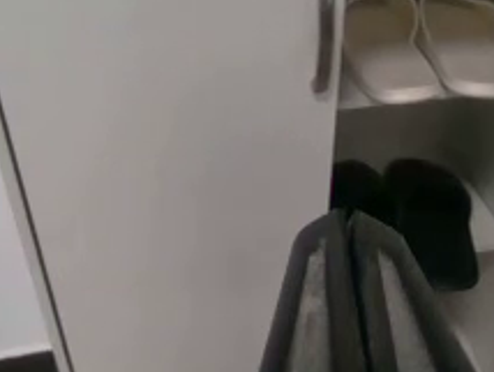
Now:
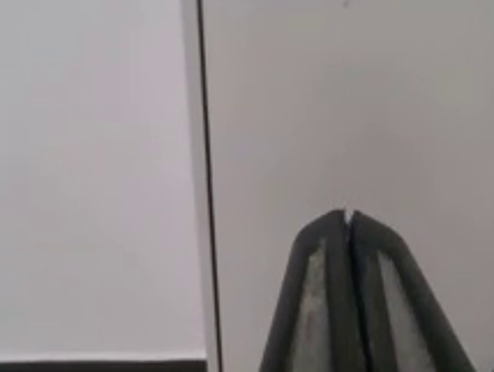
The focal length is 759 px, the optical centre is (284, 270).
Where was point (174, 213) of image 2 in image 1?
[6, 204]
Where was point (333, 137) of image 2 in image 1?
[120, 93]
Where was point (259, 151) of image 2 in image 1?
[51, 114]
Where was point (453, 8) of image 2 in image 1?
out of view
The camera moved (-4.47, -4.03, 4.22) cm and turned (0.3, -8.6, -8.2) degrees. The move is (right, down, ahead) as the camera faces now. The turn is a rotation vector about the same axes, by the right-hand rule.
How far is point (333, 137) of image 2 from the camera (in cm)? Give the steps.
In image 1: (120, 93)
Lens distortion: small
With the camera's turn undone = (120, 93) rotated by (-0.3, 8.6, 8.2) degrees = (262, 87)
Shift in x = 262 − 333 = -71 px
Pixels from centre = 262 − 284 = -22 px
Depth = (focal length × move right − pixels from centre × move ahead) / shift = (759 × (-4.47) − (-22) × 4.22) / (-71) = (-3392.73 − (-92.84)) / (-71) = -3299.89 / (-71) = 46.5 cm
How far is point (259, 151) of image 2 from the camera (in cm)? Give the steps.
In image 1: (51, 114)
Lens distortion: small
With the camera's turn undone = (51, 114) rotated by (-0.3, 8.6, 8.2) degrees = (194, 100)
Shift in x = 194 − 259 = -65 px
Pixels from centre = 194 − 284 = -90 px
Depth = (focal length × move right − pixels from centre × move ahead) / shift = (759 × (-4.47) − (-90) × 4.22) / (-65) = (-3392.73 − (-379.8)) / (-65) = -3012.93 / (-65) = 46.4 cm
